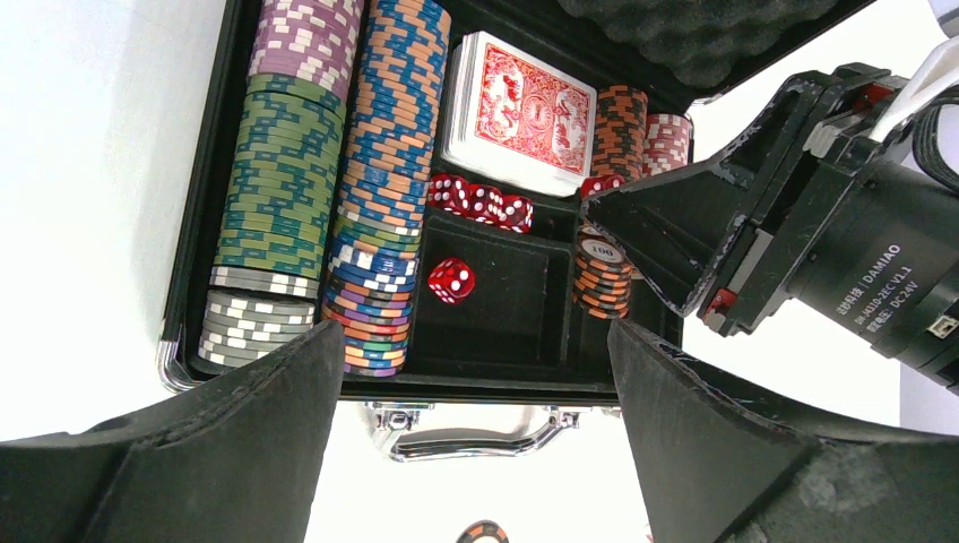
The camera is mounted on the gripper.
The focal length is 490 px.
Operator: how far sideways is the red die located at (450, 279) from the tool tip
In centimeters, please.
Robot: Roughly 1.4cm left.
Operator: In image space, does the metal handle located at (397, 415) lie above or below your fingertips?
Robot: The metal handle located at (397, 415) appears below the fingertips in the 2D image.
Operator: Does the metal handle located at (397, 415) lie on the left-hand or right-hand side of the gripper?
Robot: Confirmed: left.
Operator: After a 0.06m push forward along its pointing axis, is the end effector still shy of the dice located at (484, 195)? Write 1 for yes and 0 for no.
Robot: 1
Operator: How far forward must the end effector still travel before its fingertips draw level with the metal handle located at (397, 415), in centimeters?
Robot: 0.9cm or so.
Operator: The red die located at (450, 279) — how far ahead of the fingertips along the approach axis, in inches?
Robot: It's 2.9in.
